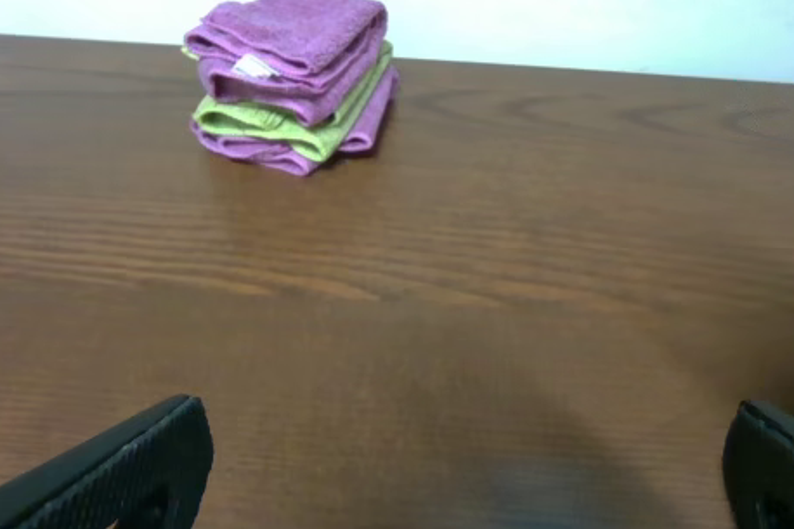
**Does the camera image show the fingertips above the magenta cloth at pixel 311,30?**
no

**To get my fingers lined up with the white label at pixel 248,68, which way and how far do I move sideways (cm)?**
left 13.7

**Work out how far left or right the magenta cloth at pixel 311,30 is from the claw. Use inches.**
left 4.3

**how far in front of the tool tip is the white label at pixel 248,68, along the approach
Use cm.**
29.3

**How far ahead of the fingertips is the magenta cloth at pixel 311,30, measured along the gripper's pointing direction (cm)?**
34.8

